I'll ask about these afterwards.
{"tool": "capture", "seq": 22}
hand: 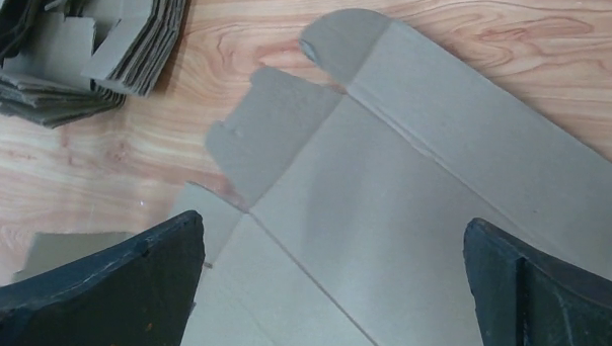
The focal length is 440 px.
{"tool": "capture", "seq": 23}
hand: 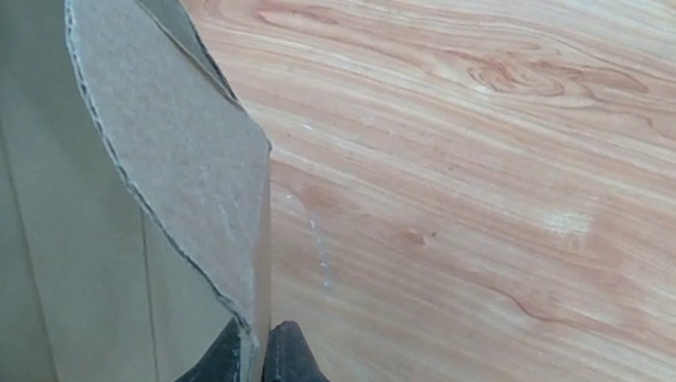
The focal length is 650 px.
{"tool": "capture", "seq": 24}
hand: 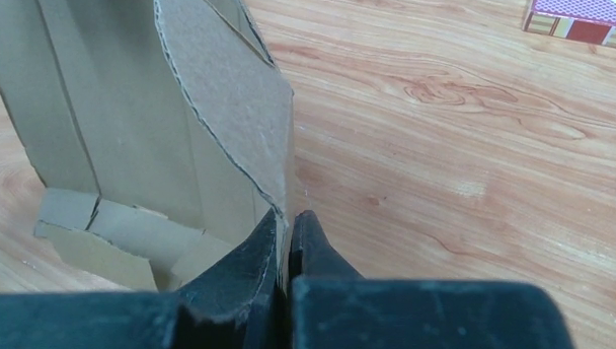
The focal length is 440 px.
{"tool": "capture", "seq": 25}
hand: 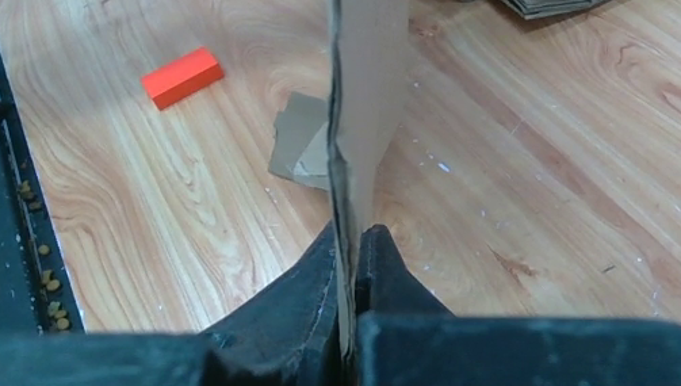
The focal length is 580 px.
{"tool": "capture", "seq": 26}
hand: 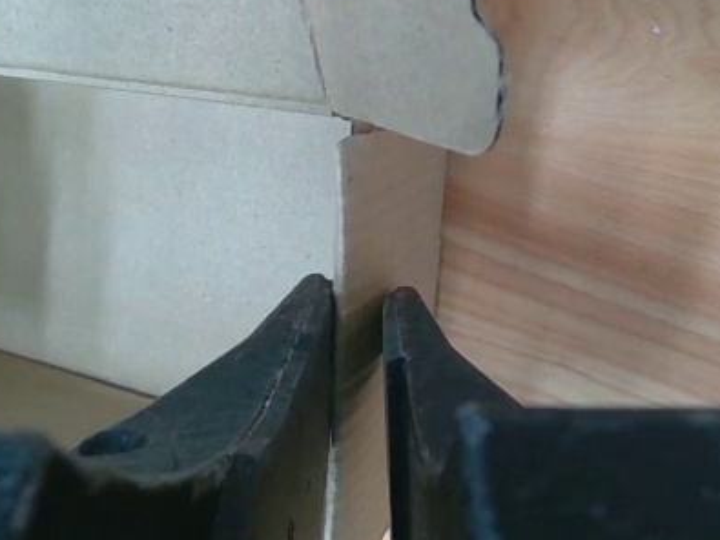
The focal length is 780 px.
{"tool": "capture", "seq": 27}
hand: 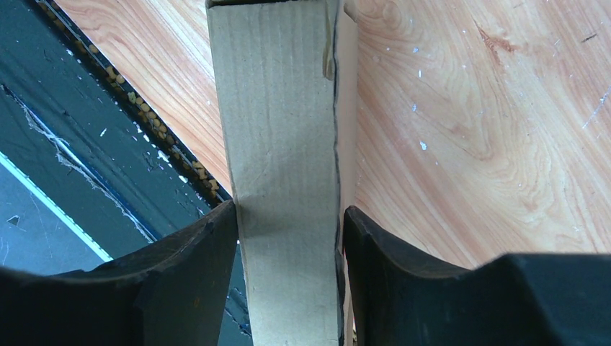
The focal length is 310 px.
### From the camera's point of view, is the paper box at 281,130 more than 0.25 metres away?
no

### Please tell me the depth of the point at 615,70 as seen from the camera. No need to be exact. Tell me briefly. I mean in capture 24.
Its depth is about 0.32 metres.

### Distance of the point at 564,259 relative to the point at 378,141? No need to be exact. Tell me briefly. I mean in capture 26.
Close to 0.06 metres.

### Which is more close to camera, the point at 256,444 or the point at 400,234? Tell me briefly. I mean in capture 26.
Going with the point at 256,444.

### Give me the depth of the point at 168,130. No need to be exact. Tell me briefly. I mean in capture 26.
I'd say 0.20 metres.

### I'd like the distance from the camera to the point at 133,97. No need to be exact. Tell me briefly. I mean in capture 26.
Approximately 0.20 metres.

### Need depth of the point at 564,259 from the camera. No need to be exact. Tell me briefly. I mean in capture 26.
About 0.17 metres from the camera.

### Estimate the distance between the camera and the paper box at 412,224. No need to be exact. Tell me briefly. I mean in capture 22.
Close to 0.23 metres.

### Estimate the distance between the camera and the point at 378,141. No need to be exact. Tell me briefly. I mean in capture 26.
I'd estimate 0.13 metres.

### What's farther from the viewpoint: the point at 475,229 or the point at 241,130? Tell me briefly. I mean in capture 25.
The point at 241,130 is further away.

